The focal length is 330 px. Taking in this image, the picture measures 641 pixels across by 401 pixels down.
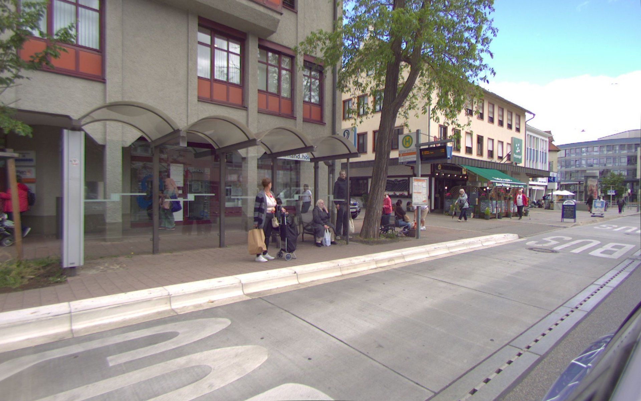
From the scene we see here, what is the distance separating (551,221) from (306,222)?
51.5 ft

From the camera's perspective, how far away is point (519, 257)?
7958mm

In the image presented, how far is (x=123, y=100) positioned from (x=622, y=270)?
10051 millimetres

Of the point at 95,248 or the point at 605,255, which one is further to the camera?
the point at 605,255

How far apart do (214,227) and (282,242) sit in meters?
5.41

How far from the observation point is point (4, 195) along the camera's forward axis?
8421mm

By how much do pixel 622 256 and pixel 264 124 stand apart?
1086cm

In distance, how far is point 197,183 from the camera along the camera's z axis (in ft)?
47.3

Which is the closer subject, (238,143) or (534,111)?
(238,143)

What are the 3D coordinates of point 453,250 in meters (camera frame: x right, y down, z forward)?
(3.56, 1.35, 8.61)

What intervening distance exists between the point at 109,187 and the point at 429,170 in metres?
19.3

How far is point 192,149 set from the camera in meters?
14.6

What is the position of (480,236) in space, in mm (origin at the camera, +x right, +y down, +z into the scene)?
(5072, 1190, 10224)

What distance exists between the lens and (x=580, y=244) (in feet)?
34.4

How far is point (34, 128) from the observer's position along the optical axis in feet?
16.1

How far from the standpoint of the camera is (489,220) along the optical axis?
18.1 meters

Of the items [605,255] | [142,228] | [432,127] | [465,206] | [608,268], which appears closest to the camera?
[608,268]

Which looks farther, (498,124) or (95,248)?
(498,124)

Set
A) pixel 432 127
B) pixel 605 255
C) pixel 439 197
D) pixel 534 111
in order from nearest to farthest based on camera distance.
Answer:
pixel 605 255 → pixel 432 127 → pixel 439 197 → pixel 534 111

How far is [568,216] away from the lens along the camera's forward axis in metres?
18.2

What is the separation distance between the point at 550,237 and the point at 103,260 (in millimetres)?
13422

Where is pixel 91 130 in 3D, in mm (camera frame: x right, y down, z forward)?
(-5549, -1575, 8195)

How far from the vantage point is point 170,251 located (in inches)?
288
